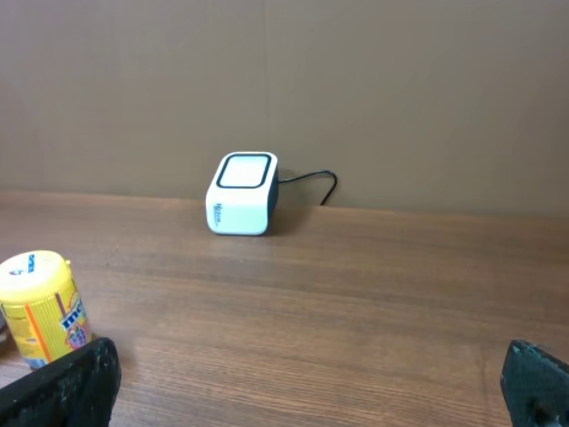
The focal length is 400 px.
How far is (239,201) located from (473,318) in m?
0.325

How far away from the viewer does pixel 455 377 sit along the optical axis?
12.57 inches

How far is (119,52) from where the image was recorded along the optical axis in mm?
654

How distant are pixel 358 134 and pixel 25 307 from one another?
470 mm

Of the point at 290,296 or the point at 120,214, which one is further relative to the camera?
the point at 120,214

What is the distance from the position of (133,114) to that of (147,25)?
0.150 meters

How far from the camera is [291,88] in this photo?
23.91 inches

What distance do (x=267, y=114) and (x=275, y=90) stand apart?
0.133 ft

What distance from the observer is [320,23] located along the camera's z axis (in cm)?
55.7

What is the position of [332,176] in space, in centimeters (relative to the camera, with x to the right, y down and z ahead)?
(8.0, -6.1, 65.0)

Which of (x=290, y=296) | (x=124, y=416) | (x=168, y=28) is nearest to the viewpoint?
(x=124, y=416)

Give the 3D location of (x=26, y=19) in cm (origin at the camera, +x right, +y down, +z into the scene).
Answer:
(-41.9, -31.7, 67.1)

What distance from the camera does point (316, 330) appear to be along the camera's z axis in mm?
384

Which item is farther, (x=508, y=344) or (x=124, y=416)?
(x=508, y=344)

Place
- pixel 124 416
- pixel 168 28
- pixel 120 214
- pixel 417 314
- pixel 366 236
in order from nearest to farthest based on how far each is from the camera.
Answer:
1. pixel 124 416
2. pixel 417 314
3. pixel 366 236
4. pixel 168 28
5. pixel 120 214

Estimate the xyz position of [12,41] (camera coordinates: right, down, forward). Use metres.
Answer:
(-0.456, -0.291, 0.696)

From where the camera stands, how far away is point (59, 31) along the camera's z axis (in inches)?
26.20

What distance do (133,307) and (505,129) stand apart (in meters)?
0.541

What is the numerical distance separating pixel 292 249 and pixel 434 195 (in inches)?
10.10

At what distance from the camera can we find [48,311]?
13.36 inches

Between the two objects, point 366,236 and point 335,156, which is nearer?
point 366,236

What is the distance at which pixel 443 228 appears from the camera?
1.821 feet

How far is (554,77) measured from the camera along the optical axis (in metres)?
0.505
